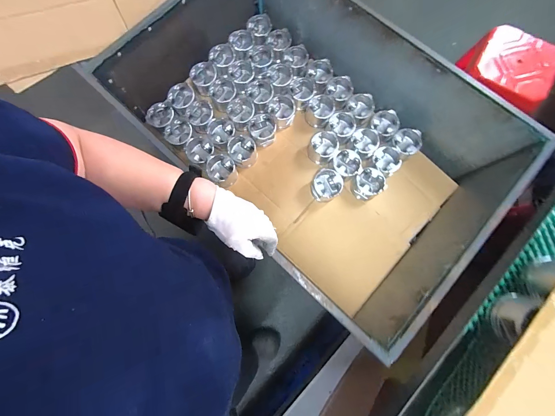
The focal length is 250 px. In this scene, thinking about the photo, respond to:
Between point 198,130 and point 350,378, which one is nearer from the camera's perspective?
point 350,378

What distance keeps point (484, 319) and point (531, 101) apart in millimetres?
1052

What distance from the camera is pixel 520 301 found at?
1.519 ft

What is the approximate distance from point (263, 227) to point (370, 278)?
68.0 cm

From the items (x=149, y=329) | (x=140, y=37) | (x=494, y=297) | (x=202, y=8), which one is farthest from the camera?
(x=202, y=8)

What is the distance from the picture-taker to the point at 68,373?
148 millimetres

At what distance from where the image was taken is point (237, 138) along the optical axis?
3.061 ft

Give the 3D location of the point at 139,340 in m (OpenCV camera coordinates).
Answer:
(-0.103, 0.099, 0.185)

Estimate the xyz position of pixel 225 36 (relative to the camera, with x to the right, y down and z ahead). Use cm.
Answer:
(-20.9, -68.8, 99.7)

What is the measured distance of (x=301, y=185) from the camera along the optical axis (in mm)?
964

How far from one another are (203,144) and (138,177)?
2.071 feet

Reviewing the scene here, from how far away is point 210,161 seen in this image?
913 mm

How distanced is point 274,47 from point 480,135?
836mm

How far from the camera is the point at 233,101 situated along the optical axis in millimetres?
951

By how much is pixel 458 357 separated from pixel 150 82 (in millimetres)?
1193

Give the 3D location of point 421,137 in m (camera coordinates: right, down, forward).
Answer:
(0.540, -0.264, 0.935)

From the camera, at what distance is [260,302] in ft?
4.479

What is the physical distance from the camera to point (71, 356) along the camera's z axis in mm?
152

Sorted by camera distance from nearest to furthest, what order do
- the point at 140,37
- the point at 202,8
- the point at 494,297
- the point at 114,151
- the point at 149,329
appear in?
the point at 149,329 < the point at 114,151 < the point at 494,297 < the point at 140,37 < the point at 202,8

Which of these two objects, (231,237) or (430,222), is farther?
(430,222)

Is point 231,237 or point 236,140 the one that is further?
point 236,140

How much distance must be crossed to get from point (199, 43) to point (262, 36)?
0.257 meters

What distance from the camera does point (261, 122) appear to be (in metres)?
0.969
